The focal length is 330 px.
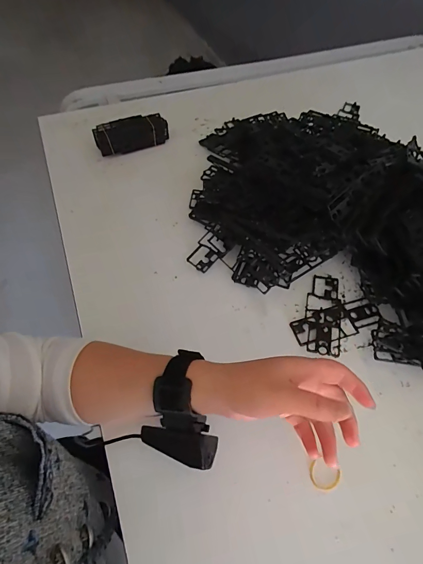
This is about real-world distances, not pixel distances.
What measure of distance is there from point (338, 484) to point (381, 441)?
66 millimetres

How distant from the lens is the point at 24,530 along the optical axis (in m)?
0.223

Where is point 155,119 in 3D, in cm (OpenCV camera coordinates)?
(-10.7, -31.0, 63.3)

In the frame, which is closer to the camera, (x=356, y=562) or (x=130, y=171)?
(x=356, y=562)

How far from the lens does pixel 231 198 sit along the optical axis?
1.667 ft

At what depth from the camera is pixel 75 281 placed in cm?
44.2

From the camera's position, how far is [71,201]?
67.3cm

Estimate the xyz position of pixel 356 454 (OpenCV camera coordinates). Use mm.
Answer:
(152, 181, 349)

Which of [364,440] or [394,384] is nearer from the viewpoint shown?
[364,440]

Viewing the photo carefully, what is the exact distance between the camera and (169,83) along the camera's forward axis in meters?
0.829

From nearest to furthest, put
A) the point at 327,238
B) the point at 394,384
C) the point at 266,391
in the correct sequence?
the point at 266,391 → the point at 394,384 → the point at 327,238

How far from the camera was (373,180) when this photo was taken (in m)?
0.469

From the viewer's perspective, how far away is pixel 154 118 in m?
0.635

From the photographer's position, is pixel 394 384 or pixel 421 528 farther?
pixel 394 384

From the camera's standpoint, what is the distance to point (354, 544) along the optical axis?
1.039 ft

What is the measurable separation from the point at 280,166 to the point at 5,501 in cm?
46.6

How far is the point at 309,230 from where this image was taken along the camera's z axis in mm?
472

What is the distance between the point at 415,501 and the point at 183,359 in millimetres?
267

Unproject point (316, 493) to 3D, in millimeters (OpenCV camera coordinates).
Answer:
(109, 218, 343)

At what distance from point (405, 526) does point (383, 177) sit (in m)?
0.416

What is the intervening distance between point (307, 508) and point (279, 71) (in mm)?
931

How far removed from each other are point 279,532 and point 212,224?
1.273 feet

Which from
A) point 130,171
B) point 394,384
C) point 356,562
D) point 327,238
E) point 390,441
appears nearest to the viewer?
point 356,562
